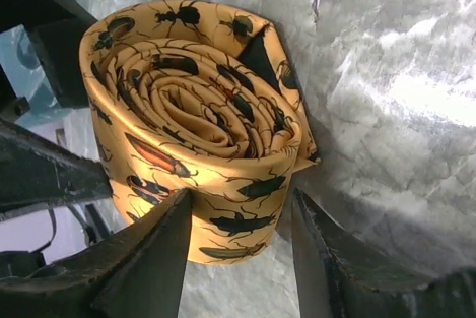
end effector tip to the long mustard-gold fabric necktie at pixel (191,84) distance: 4.8 centimetres
